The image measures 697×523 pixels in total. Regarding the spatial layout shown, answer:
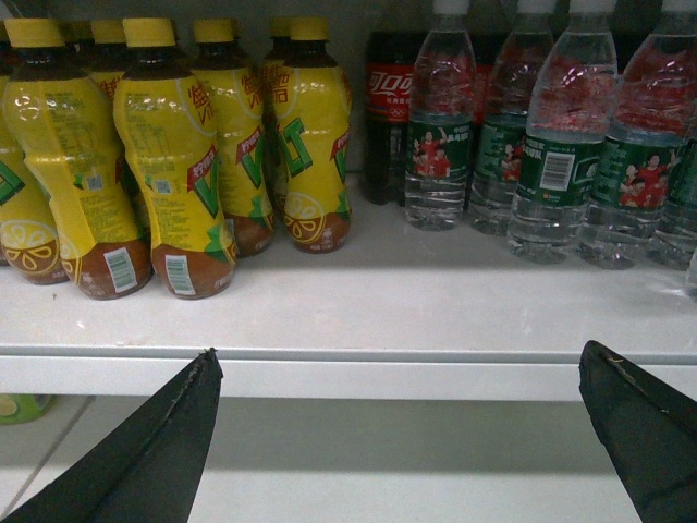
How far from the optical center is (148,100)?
11.08 inches

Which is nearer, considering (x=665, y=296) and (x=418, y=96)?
(x=665, y=296)

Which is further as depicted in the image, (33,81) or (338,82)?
(338,82)

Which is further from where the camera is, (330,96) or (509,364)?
(330,96)

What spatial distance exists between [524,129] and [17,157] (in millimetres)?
419

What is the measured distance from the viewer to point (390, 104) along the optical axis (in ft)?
1.525

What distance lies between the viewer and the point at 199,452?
0.292ft

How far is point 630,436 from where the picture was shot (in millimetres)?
85

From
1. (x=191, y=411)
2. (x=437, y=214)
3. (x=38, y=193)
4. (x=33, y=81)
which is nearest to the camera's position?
(x=191, y=411)

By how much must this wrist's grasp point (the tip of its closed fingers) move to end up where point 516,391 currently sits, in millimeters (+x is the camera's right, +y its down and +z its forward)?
(105, 62, 214)

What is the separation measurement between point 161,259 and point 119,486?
0.304 metres

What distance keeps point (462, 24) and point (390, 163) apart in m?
0.157

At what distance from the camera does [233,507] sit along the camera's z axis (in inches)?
18.50

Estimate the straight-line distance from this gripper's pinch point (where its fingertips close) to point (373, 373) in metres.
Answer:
0.215

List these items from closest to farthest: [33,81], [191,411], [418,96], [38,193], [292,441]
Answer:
1. [191,411]
2. [33,81]
3. [38,193]
4. [418,96]
5. [292,441]

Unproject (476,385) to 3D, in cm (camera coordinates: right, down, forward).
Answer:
(8.4, 8.0, 31.2)

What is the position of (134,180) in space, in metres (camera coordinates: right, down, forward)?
(-0.176, -0.074, 0.344)

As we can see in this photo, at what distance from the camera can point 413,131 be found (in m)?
0.436

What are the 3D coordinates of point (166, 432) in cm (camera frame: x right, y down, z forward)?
(-3.3, 2.7, 7.5)

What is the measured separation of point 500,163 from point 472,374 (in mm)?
225

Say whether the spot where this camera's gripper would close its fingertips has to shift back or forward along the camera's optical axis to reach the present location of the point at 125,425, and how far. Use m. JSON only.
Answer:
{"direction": "back", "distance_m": 0.025}

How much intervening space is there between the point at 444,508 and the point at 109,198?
1.445ft

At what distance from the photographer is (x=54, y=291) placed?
1.222 ft

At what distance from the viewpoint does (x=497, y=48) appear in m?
0.418

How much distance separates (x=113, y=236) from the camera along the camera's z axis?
1.117 ft

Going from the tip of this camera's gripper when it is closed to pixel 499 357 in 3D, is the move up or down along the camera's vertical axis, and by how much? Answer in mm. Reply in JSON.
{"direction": "down", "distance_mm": 38}

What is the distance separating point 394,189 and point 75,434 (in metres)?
0.495
